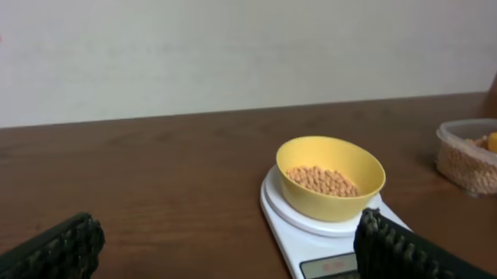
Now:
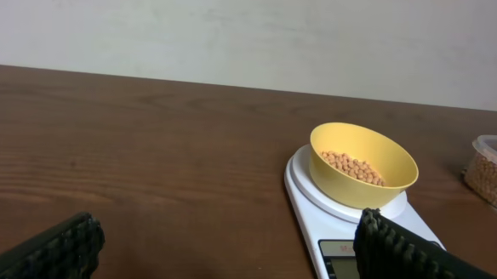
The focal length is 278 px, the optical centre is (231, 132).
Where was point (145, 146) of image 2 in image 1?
[115, 193]
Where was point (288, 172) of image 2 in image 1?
[262, 195]
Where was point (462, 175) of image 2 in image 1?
[435, 164]
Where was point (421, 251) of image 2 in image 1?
on the gripper
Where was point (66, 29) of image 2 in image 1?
[21, 84]
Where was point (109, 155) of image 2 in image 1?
[77, 209]
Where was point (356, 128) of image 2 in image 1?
[321, 139]
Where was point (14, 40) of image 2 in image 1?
out of view
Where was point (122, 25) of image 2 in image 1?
[78, 71]
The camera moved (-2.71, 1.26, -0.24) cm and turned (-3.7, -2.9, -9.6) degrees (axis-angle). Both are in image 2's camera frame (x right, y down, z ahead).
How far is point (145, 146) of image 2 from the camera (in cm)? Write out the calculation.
Same point in image 1: (115, 193)
Lens distortion: small
With the camera's turn undone = (115, 193) rotated by (3.7, 2.9, 9.6) degrees = (125, 155)
Shift in x = 125 - 145 = -20 px
Pixels from centre = 125 - 231 = -106 px
Depth = (focal length * move right - pixels from centre * move ahead) / shift = (278 * (-2.71) - (-106) * (-0.24)) / (-20) = (-753.38 - 25.44) / (-20) = -778.82 / (-20) = 38.9 cm
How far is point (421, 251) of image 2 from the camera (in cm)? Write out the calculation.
Same point in image 1: it moves with the camera, so can't triangulate
Depth: about 6.8 cm
